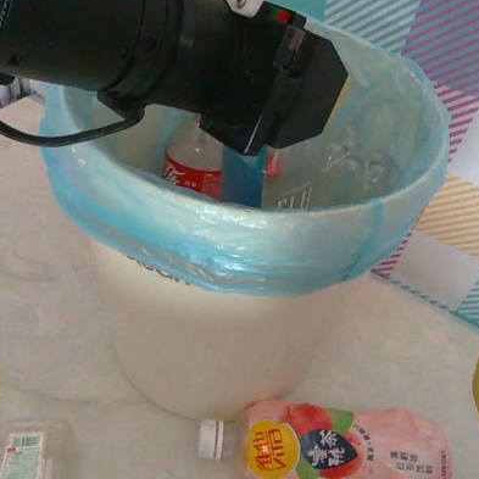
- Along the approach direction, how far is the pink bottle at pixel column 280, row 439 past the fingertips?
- approximately 18.4 centimetres
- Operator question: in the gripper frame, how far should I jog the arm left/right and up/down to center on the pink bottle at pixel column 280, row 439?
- 3.9 centimetres right, 27.5 centimetres down
